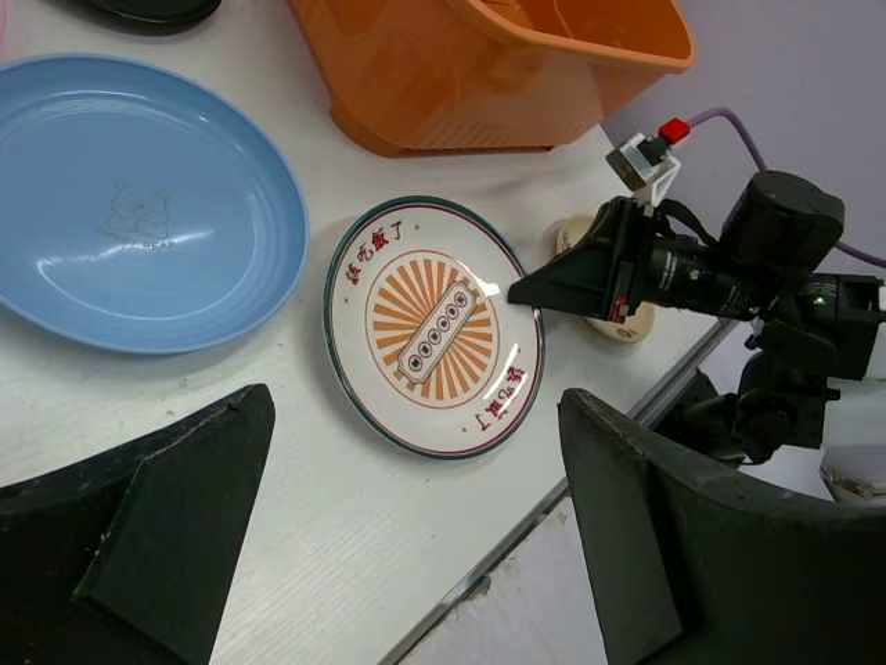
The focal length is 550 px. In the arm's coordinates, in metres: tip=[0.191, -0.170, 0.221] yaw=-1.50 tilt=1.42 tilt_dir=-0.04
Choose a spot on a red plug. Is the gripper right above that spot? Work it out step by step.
Red plug: pixel (674, 130)
Where the gripper would land: (213, 513)
Error right in the picture ≈ 0.255 m
Error up in the picture ≈ 0.296 m
Picture right, in the arm's axes = (cos(yaw), sin(yaw)) = (cos(-1.50), sin(-1.50)) = (0.071, -0.997)
Picture up, in the arm's axes = (-sin(yaw), cos(yaw)) = (0.997, 0.071)
Move = error right * picture right + error up * picture up = 0.255 * (0.071, -0.997) + 0.296 * (0.997, 0.071) = (0.313, -0.233) m
Target = tip + move = (0.191, -0.170) + (0.313, -0.233) = (0.504, -0.403) m
Distance to move = sqrt(0.313^2 + (-0.233)^2) = 0.390 m
Lined up (within 0.02 m)? 0.390 >= 0.02, so no
